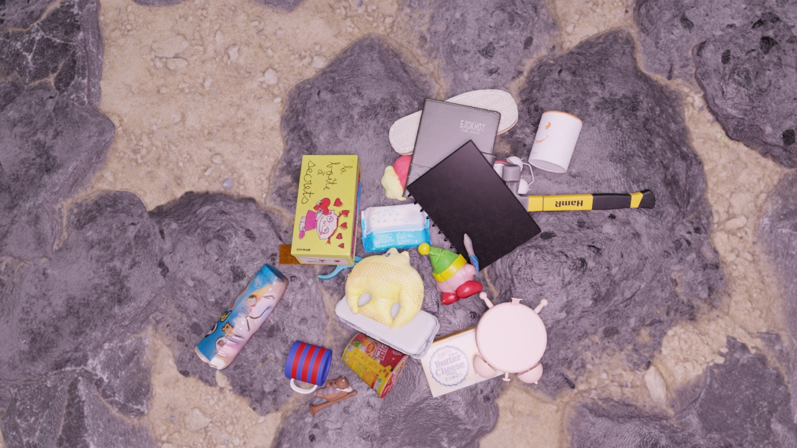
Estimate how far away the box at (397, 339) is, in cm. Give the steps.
Opposite edges: (342, 298), (433, 341)
True size ≈ 20.3 cm
Size in pixels = √((433 − 342)² + (341 − 298)²) = 101 px
Focal length ≈ 570 px
Distance from the camera = focal length × true size ÷ size in pixels = 570 × 20.3 ÷ 101 = 114.6 cm
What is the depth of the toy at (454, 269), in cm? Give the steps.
Opposite edges: (425, 242), (450, 304)
True size ≈ 13.3 cm
Size in pixels = √((450 − 425)² + (304 − 242)²) = 67 px
Distance from the camera = focal length × true size ÷ size in pixels = 570 × 13.3 ÷ 67 = 113.1 cm
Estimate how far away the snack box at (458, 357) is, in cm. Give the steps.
Opposite edges: (423, 370), (478, 352)
True size ≈ 11.6 cm
Size in pixels = √((478 − 423)² + (370 − 352)²) = 58 px
Distance from the camera = focal length × true size ÷ size in pixels = 570 × 11.6 ÷ 58 = 114.0 cm
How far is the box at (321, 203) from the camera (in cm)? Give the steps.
Opposite edges: (330, 154), (321, 264)
True size ≈ 22.6 cm
Size in pixels = √((330 − 321)² + (264 − 154)²) = 110 px
Distance from the camera = focal length × true size ÷ size in pixels = 570 × 22.6 ÷ 110 = 117.1 cm
